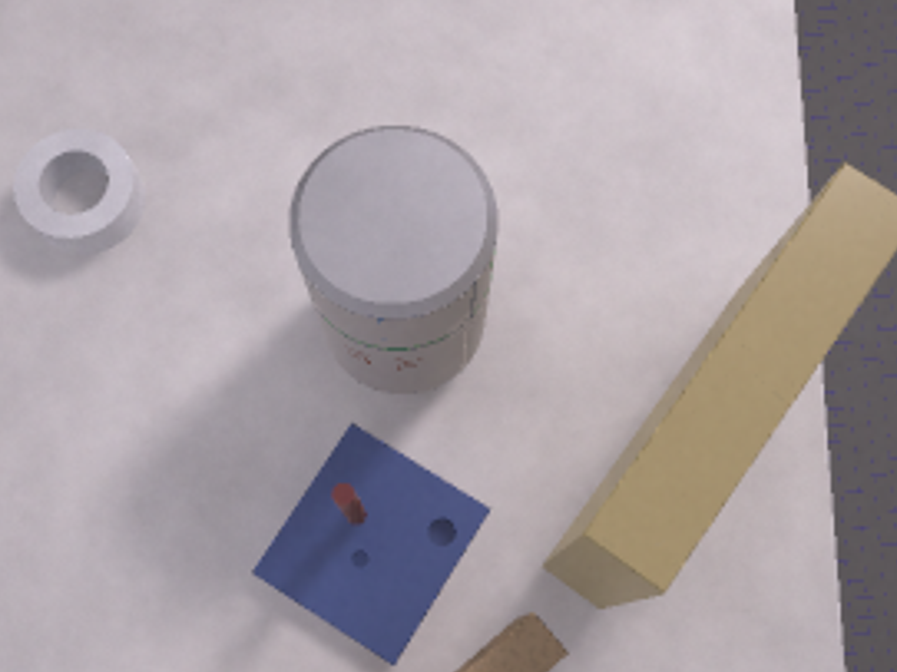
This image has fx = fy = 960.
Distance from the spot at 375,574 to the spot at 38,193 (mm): 231 mm
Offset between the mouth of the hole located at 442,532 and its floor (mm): 6 mm
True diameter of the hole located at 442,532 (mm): 12 mm
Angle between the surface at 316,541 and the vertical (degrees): 90°
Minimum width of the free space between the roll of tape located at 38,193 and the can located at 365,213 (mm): 98 mm
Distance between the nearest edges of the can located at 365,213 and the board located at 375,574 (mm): 18 mm
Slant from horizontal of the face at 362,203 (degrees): 0°
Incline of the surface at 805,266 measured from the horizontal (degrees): 0°
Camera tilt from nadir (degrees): 18°
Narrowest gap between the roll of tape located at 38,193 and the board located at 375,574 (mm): 142 mm
